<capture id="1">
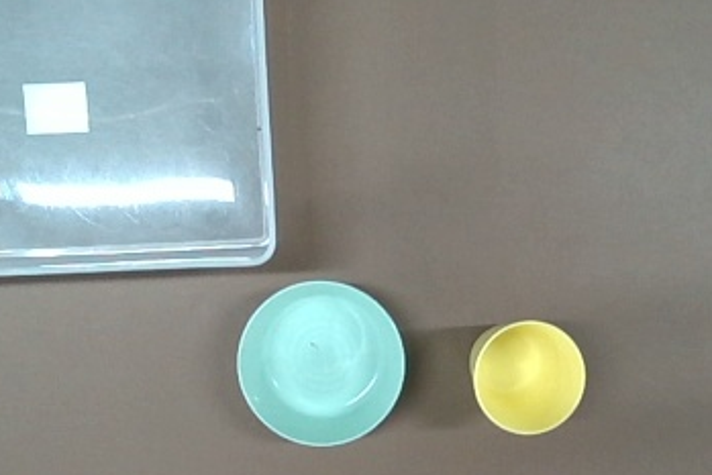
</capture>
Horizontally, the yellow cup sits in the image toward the right.
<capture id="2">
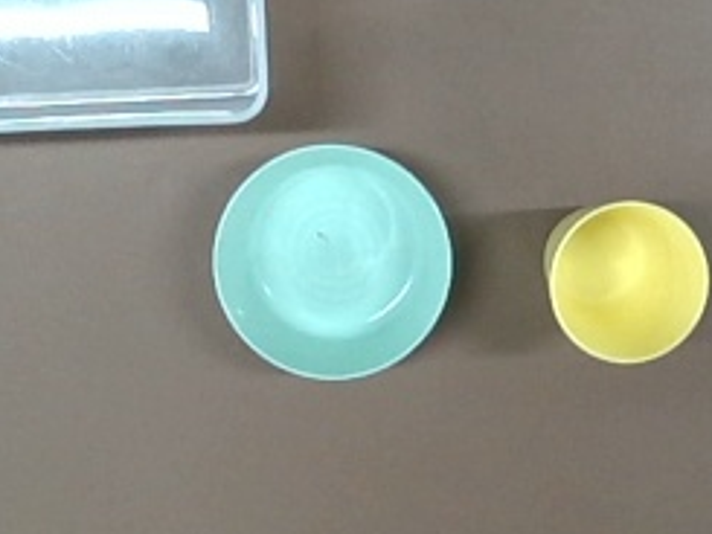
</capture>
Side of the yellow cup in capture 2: right.
